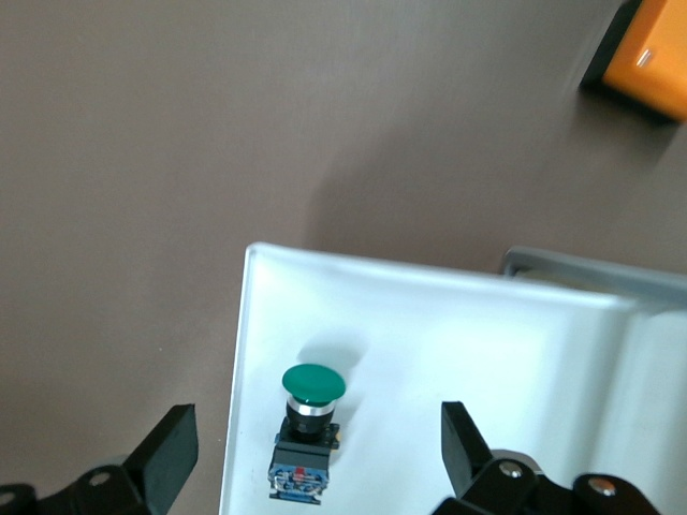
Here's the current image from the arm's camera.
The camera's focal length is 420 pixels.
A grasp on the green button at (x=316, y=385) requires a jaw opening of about 3.7 centimetres.
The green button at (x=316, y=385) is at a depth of 24.4 centimetres.
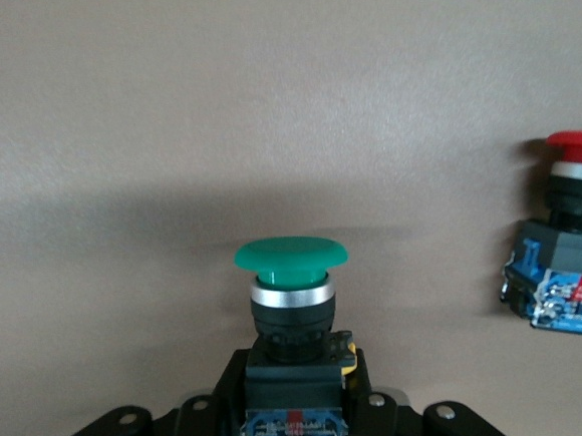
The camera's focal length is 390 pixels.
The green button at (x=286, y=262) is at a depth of 12.6 centimetres.
